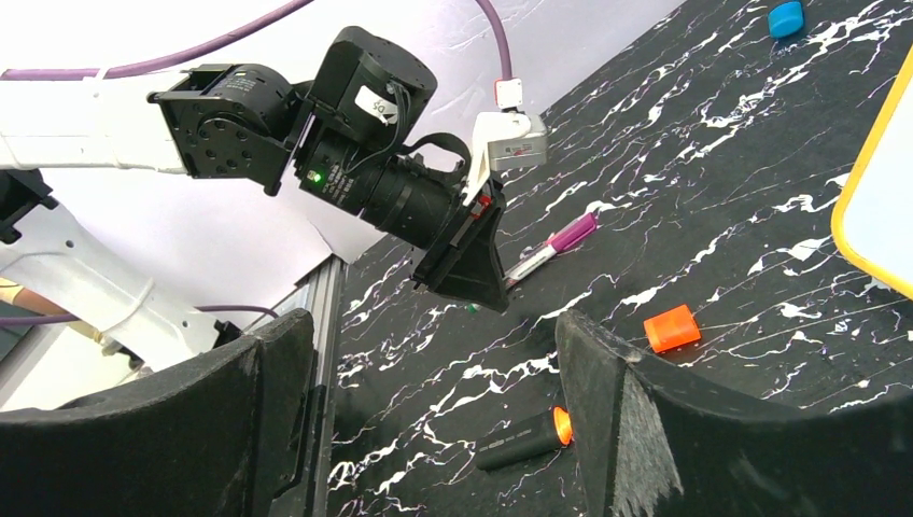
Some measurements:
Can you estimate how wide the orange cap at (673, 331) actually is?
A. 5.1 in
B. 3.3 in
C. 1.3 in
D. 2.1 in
C. 1.3 in
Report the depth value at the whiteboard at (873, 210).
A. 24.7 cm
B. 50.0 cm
A. 24.7 cm
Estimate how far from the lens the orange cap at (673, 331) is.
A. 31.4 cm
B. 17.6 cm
A. 31.4 cm
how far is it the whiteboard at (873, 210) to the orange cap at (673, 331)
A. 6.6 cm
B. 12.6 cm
B. 12.6 cm
